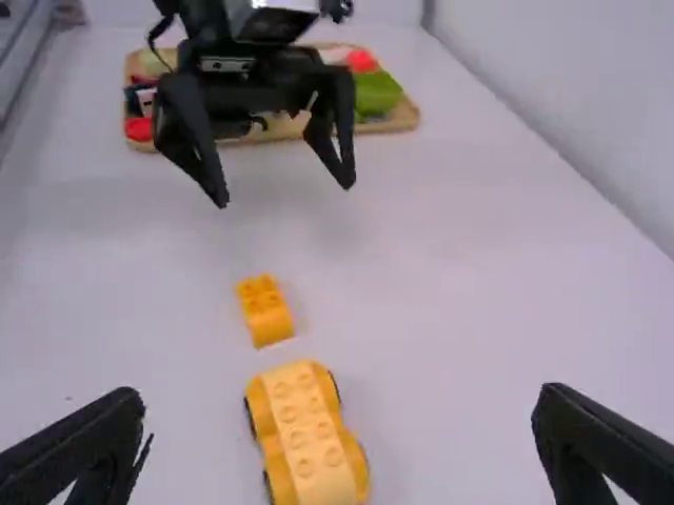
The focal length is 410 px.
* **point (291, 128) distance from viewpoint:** 21 inches
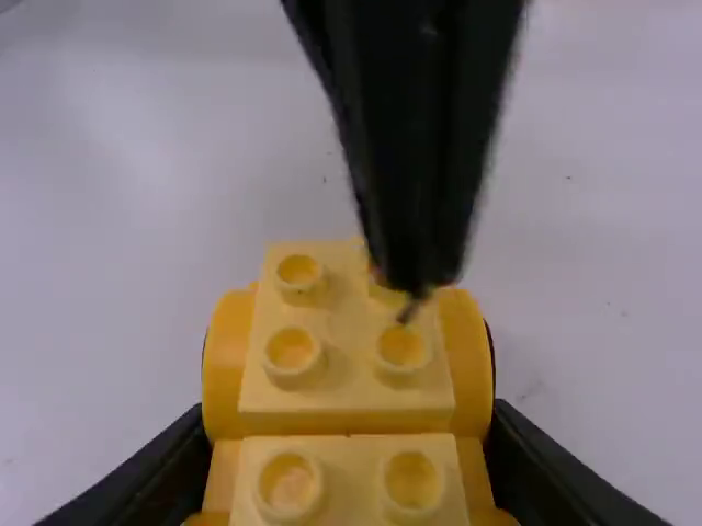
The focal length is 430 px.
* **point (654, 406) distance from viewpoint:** 4 inches
